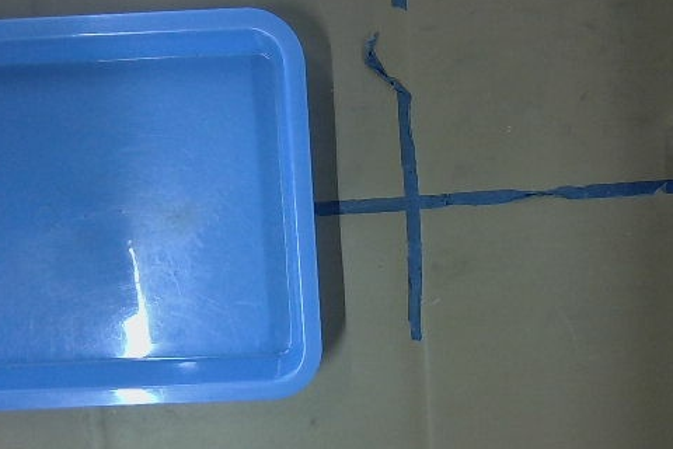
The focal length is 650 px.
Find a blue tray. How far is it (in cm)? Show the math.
Pixel: (126, 237)
Opposite edges: (116, 15), (130, 403)
Size in the image = sqrt((130 - 116)^2 + (403 - 15)^2) = 388 px
Physical size ≈ 26.5 cm
Depth = focal length * physical size / size in the image = 650 * 26.5 / 388 = 44.4 cm
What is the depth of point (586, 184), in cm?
46.2
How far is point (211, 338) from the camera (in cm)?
48.0
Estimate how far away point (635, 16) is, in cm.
44.6
